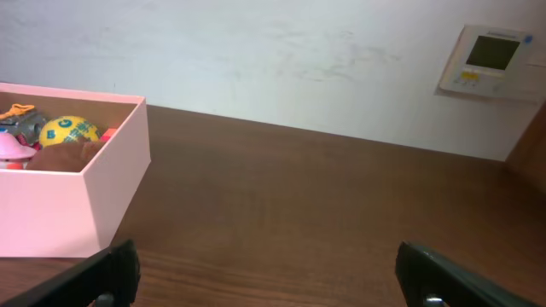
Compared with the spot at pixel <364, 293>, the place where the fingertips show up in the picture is higher.
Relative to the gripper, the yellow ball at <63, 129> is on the left.
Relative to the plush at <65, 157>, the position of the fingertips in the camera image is lower.
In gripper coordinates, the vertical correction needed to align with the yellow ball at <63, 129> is 4.3cm down.
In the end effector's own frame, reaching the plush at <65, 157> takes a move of 21.5cm left, 5.2cm down and 18.4cm forward.
